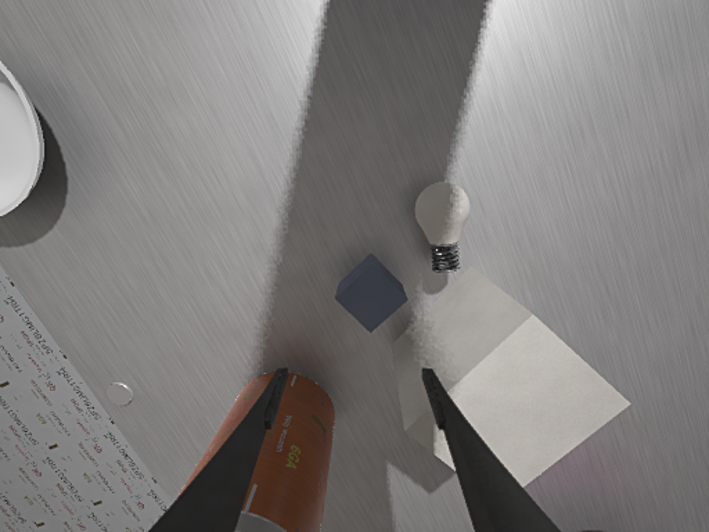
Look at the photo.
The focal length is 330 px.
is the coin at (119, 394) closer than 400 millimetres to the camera Yes
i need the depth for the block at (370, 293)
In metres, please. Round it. 0.19 metres
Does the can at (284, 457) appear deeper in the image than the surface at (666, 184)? No
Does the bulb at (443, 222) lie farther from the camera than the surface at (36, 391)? No
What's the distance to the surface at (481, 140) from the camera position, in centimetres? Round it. 19 centimetres
